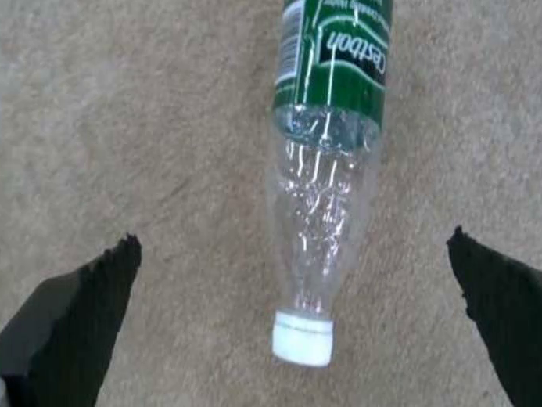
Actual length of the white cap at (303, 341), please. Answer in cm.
Somewhere around 3.0 centimetres.
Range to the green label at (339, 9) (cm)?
17.5 centimetres.
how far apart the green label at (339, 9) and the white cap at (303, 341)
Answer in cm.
~11.8 centimetres
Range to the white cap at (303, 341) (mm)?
Somewhere near 185 millimetres.
